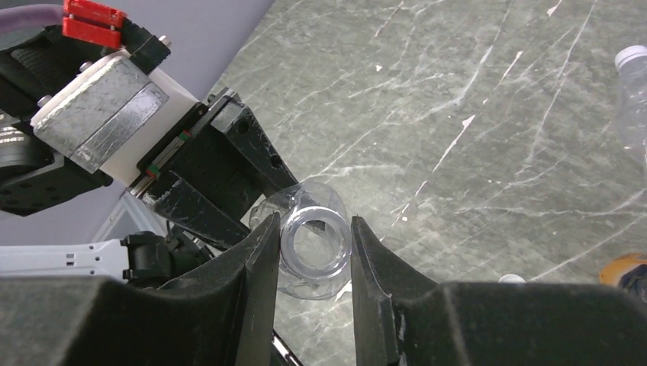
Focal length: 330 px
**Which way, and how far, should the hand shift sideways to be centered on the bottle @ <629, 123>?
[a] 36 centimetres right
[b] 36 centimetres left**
a

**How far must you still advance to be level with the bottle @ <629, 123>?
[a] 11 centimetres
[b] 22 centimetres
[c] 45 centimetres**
b

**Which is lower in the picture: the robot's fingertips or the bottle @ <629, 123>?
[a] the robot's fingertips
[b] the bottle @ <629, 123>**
a

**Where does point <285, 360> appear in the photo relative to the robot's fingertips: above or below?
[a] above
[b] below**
b

